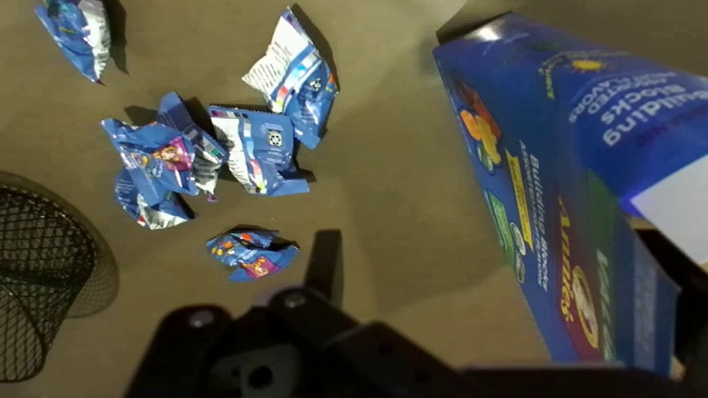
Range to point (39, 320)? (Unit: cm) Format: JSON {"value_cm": 45.8}
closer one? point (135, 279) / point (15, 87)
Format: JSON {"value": "point (15, 87)"}
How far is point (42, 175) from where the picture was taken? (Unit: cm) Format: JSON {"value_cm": 48.5}
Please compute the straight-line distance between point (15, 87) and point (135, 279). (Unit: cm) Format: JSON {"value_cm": 20.4}
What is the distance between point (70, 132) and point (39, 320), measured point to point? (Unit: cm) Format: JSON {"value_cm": 16.0}
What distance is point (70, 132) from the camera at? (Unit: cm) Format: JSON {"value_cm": 45.2}
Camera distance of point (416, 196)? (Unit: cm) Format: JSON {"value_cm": 42.2}
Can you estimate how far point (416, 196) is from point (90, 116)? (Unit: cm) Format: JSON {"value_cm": 27.0}
